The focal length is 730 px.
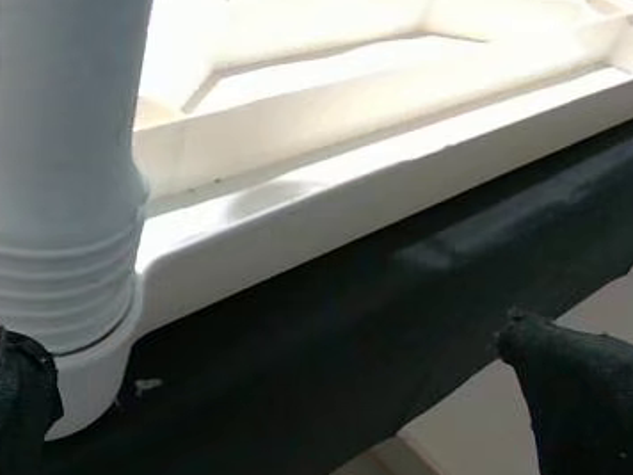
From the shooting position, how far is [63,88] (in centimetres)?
10.8

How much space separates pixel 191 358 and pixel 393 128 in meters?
0.112

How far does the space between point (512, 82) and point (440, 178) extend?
7.3cm

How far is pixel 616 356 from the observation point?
0.287 ft

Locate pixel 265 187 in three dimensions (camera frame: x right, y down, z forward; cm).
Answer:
(-1.4, -1.4, 20.3)

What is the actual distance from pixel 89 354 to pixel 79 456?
0.025m

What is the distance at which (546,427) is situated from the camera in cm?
9.6

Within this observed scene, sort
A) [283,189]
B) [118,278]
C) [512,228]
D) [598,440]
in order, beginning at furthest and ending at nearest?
[512,228] → [283,189] → [118,278] → [598,440]

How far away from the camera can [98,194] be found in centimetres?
12.7

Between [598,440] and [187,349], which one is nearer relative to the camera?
[598,440]

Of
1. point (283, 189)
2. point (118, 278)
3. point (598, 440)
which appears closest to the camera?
point (598, 440)

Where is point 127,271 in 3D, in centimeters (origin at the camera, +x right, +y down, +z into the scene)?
(-4.0, 0.7, 14.9)

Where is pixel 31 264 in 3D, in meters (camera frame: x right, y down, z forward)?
(-0.053, 0.005, 0.130)

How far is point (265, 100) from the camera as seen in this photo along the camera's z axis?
19.7cm

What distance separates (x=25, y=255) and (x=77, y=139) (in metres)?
0.027

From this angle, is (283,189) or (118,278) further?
(283,189)

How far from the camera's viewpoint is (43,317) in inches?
5.51

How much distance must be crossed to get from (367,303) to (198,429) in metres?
0.072

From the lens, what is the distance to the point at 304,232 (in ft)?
0.710

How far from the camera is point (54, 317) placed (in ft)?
0.462

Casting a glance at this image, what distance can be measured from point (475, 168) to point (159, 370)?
149mm

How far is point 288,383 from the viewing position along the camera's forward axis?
212mm
